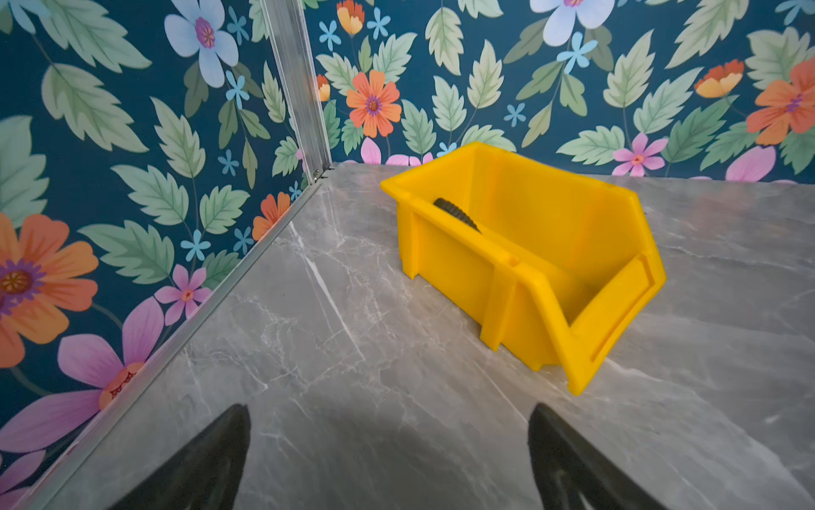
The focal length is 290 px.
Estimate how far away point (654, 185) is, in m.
0.35
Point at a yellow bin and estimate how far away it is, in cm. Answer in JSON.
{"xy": [558, 271], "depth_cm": 25.8}
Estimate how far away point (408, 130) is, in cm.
44.8
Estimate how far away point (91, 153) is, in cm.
22.1
